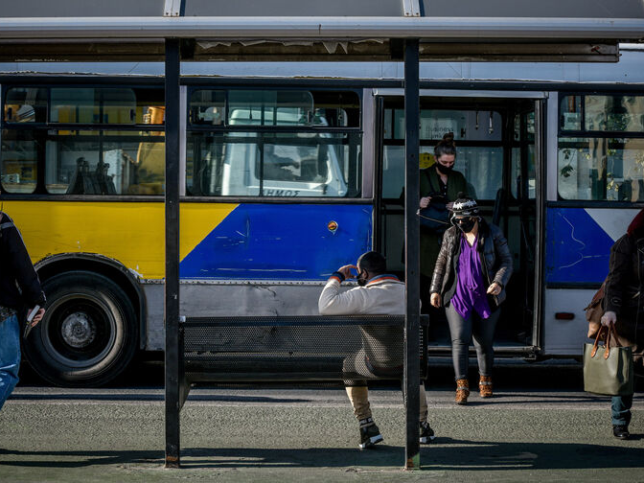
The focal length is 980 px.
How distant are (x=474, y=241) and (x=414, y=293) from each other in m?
2.67

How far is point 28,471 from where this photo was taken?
587 centimetres

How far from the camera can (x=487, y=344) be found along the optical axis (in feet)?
27.8

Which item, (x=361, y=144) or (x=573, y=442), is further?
(x=361, y=144)

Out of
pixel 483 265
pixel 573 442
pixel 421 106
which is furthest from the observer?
pixel 421 106

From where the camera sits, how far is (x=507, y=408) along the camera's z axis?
26.5 ft

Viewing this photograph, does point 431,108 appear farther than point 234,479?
Yes

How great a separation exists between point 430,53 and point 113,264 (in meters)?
3.69

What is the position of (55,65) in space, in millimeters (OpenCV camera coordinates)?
(-2429, -1601, 8910)

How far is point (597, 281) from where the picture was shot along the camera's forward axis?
8985 millimetres

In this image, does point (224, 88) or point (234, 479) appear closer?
point (234, 479)

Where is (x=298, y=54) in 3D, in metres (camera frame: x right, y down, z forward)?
(-0.16, -1.24, 6.53)

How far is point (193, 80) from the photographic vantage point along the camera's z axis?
350 inches

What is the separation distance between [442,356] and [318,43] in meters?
4.42

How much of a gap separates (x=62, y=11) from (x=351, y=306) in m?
2.52

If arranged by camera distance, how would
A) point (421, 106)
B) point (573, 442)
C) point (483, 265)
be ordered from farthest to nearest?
point (421, 106)
point (483, 265)
point (573, 442)

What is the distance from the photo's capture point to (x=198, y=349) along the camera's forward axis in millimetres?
6166

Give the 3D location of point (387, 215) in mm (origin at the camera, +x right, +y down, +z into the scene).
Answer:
(734, -295, 11023)

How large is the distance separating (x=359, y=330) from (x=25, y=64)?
4.56 meters

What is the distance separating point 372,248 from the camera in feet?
29.2

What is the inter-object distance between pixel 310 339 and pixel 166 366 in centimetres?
90

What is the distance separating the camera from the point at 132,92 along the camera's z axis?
8.91 meters

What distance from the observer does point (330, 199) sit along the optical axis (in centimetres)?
892
